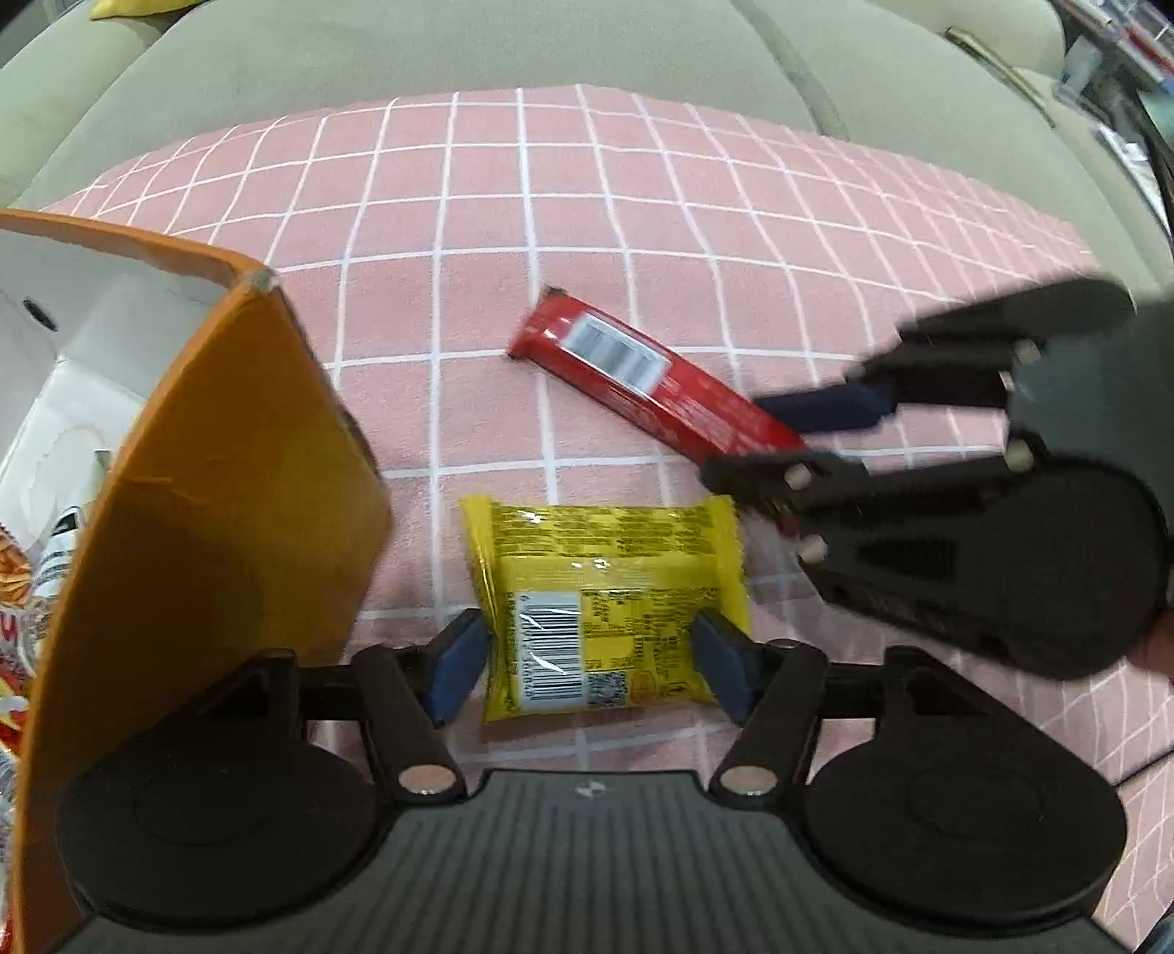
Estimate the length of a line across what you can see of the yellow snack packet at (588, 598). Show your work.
Physical size: about 7.1 cm
Edge pixels: (482, 608), (743, 584)
Size in the image = sqrt((743 - 482)^2 + (608 - 584)^2) = 262 px
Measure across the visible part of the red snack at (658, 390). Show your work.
Physical size: about 2.7 cm
Edge pixels: (638, 426), (679, 356)
Size in the image = sqrt((679 - 638)^2 + (426 - 356)^2) = 81 px
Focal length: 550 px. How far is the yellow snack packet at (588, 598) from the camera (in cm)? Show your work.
Depth = focal length * physical size / size in the image = 550 * 7.1 / 262 = 14.9 cm
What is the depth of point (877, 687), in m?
0.084
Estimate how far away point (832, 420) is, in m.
0.164
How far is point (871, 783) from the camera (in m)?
0.054
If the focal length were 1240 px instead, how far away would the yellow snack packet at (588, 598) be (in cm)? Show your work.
Depth = focal length * physical size / size in the image = 1240 * 7.1 / 262 = 33.6 cm
